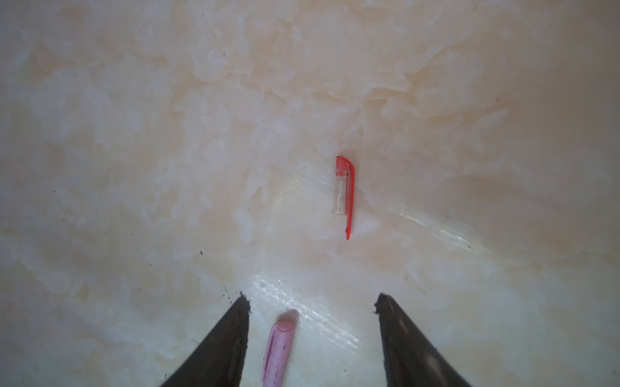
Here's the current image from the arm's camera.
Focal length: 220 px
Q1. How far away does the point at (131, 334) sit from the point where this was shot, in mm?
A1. 201

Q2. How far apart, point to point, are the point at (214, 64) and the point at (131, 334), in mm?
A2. 239

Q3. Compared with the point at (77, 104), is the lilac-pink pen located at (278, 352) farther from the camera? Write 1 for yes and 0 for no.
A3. 0

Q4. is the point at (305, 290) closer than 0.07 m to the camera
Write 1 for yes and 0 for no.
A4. 0

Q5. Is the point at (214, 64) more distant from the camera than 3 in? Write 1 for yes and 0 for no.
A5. 1

